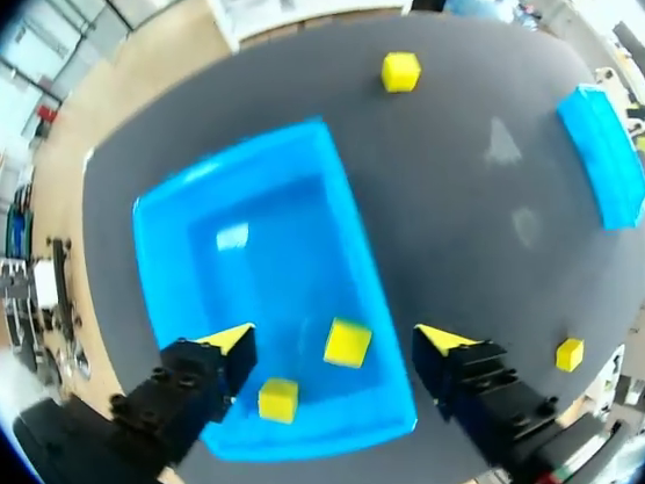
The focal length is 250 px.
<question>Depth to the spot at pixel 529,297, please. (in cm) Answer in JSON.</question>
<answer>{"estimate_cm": 19.2}</answer>
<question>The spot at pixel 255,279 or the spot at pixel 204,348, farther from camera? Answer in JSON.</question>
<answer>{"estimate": "spot at pixel 255,279"}</answer>
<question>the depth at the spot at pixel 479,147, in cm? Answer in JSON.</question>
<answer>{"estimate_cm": 21.2}</answer>
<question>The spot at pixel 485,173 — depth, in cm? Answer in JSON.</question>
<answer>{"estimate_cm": 20.9}</answer>
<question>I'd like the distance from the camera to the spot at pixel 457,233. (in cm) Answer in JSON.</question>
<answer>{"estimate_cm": 20.5}</answer>
